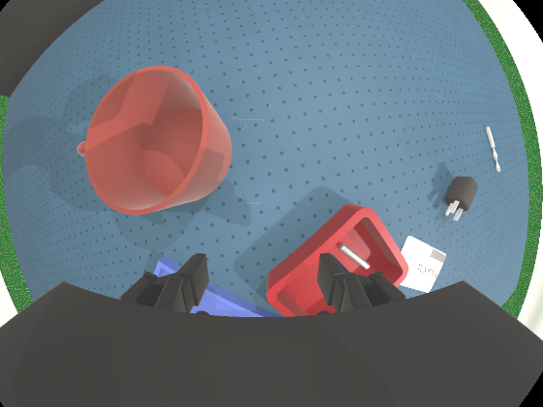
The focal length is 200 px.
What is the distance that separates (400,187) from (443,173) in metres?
0.075

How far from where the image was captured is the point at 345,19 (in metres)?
0.154

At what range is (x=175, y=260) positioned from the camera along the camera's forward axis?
17.3 cm

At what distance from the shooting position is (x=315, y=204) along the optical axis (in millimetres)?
173

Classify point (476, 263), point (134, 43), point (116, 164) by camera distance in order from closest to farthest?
1. point (116, 164)
2. point (134, 43)
3. point (476, 263)

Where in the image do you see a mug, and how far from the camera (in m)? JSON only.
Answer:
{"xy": [155, 143], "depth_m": 0.158}

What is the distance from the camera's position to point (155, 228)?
0.555 ft

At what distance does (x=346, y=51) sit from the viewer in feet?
0.521

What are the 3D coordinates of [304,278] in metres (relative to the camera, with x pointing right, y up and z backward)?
(0.031, -0.069, -0.176)

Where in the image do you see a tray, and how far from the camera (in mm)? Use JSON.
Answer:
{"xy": [326, 236], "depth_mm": 151}

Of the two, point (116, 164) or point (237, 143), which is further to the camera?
point (237, 143)

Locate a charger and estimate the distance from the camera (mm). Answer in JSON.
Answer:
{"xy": [461, 195], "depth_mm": 149}

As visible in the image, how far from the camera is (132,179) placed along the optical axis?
0.134 m

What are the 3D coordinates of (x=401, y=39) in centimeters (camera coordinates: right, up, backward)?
(16.5, 20.5, -15.7)

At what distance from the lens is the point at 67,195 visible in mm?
160

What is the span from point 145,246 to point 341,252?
0.617 feet

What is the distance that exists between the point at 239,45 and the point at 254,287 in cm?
23.5

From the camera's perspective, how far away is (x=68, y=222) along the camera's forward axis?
0.164 metres

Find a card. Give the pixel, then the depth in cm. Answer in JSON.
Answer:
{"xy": [421, 264], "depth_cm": 18.4}

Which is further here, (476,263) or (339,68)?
(476,263)

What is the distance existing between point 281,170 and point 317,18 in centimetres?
18.1
